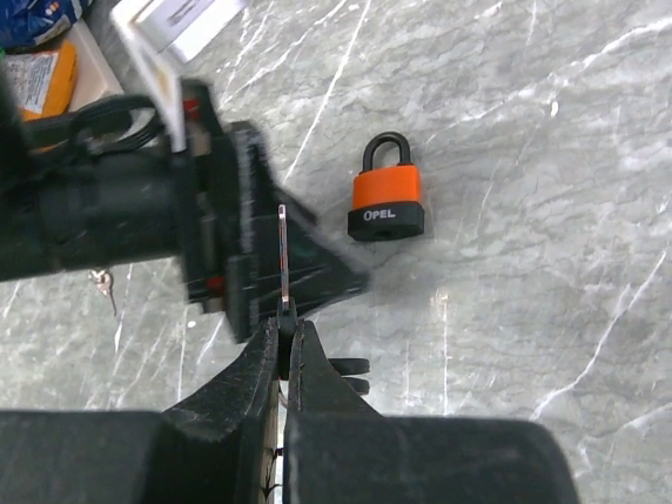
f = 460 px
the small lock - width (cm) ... 4.3
